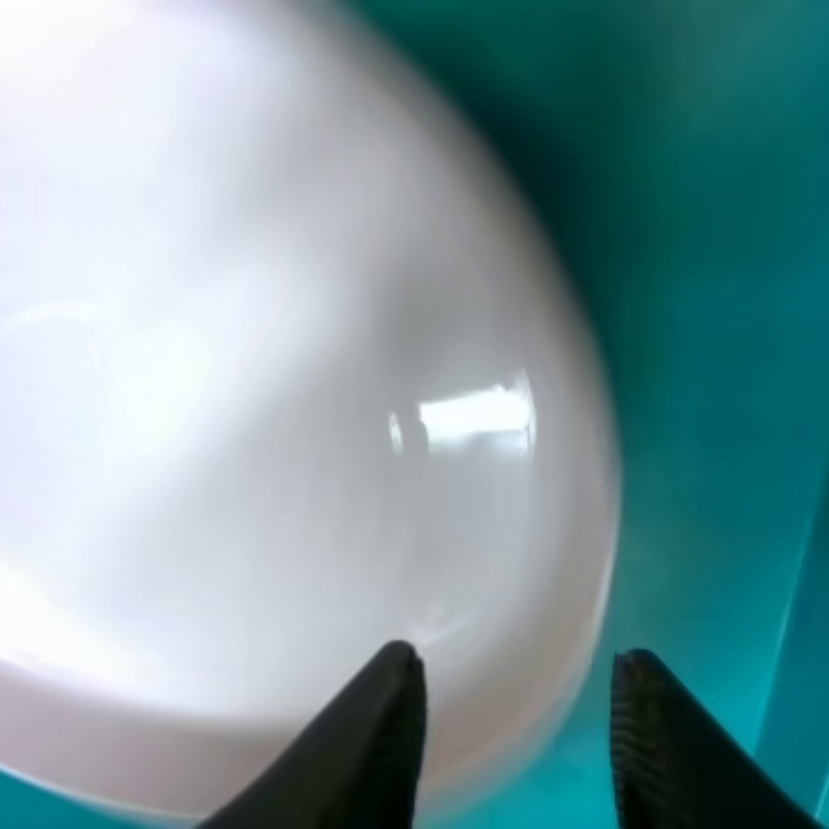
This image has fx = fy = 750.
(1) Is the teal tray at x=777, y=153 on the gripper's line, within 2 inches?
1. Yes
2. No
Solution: 2.
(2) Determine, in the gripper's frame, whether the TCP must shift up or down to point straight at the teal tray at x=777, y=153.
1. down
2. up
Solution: 2.
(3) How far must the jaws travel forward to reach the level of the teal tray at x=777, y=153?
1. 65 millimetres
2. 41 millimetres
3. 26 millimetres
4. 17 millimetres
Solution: 1.
